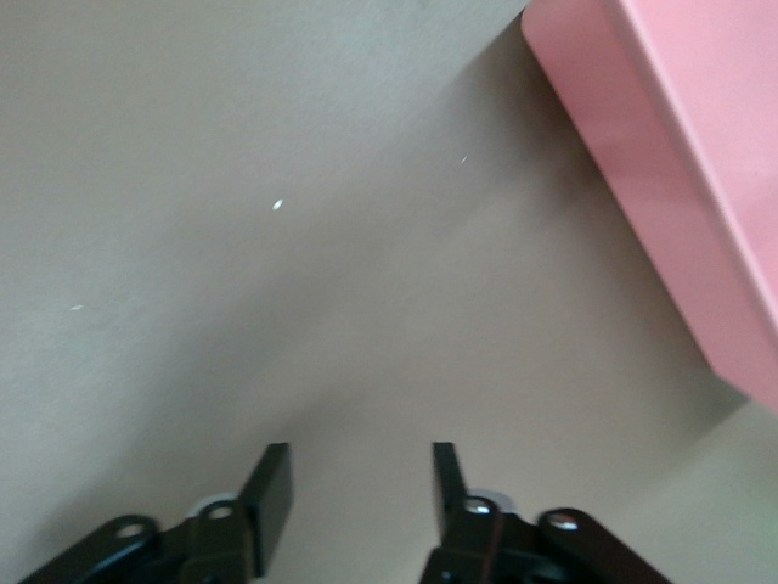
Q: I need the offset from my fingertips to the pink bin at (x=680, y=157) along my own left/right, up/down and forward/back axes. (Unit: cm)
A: 13.9 cm to the right, 11.4 cm up and 5.5 cm forward, relative to the hand.
